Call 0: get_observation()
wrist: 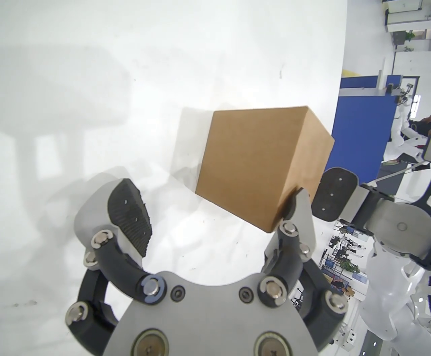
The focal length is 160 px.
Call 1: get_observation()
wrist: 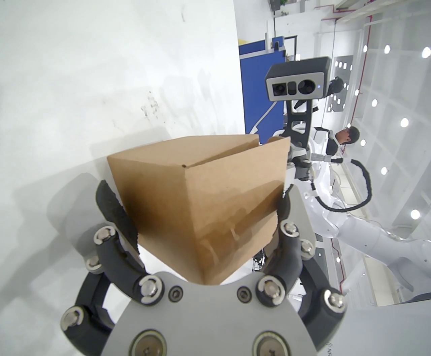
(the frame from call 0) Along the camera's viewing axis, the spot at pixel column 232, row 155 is 0.13 metres out.
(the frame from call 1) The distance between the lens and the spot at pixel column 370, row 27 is 4.71 metres.
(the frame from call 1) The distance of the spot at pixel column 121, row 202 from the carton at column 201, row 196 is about 0.08 metres.
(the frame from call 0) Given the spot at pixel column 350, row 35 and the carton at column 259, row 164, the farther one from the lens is the spot at pixel column 350, row 35.
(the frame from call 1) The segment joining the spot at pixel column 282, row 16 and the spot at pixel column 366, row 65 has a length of 3.53 metres.
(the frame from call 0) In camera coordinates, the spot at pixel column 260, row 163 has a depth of 0.11 metres.
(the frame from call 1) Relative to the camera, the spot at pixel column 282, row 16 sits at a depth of 5.23 metres.
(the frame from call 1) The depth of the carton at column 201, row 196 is 0.08 metres.
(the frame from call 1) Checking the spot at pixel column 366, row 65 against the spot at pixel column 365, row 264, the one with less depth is the spot at pixel column 365, row 264.
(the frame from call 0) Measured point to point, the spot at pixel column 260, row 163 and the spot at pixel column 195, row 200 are 0.08 metres apart.
